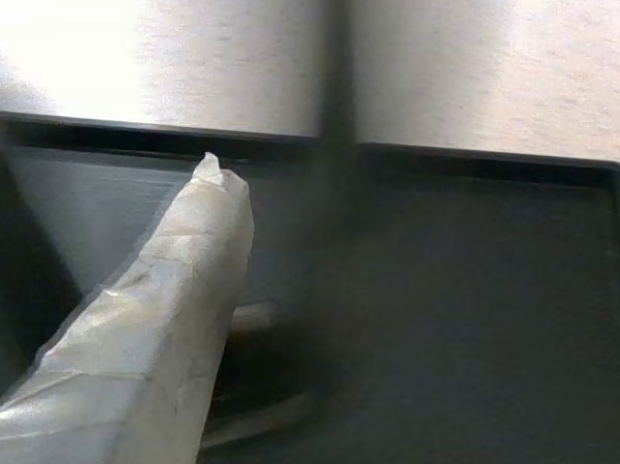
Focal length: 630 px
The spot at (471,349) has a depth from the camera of 7.7 inches.
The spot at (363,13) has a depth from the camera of 12.0 inches.
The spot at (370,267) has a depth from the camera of 8.6 inches.
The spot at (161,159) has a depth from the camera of 10.1 inches.
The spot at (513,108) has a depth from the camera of 10.2 inches.
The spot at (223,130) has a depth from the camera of 10.4 inches.
